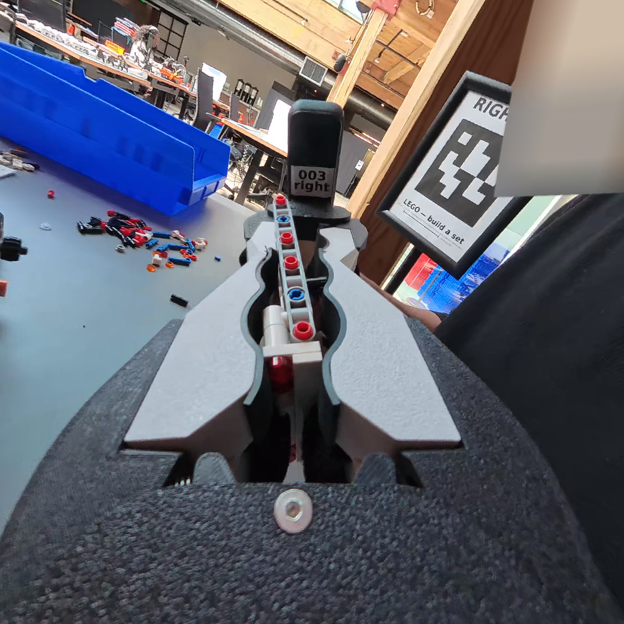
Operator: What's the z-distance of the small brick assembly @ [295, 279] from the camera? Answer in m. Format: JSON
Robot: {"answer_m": 0.113}
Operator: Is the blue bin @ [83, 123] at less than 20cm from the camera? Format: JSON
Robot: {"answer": false}
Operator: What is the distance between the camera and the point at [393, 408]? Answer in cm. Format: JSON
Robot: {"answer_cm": 7.3}
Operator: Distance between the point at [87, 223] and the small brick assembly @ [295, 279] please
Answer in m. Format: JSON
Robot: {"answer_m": 0.312}
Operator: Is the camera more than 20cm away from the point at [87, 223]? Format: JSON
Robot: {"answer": true}
